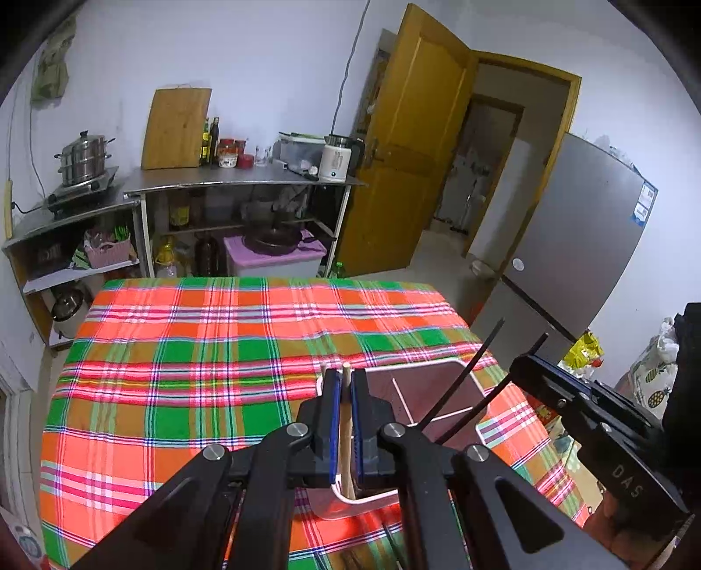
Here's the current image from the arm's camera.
In terms of distance to the camera, between the spot at pixel (442, 204) and the spot at pixel (269, 95) the larger belongs to the spot at pixel (442, 204).
In camera coordinates, the spot at pixel (286, 115) has a depth of 4 ft.
The distance of the spot at pixel (410, 158) from the spot at pixel (203, 142) is about 4 ft.
Measured from the camera, the spot at pixel (530, 443) is 1 ft away.
The camera is separated from the spot at pixel (203, 142) by 3 ft.
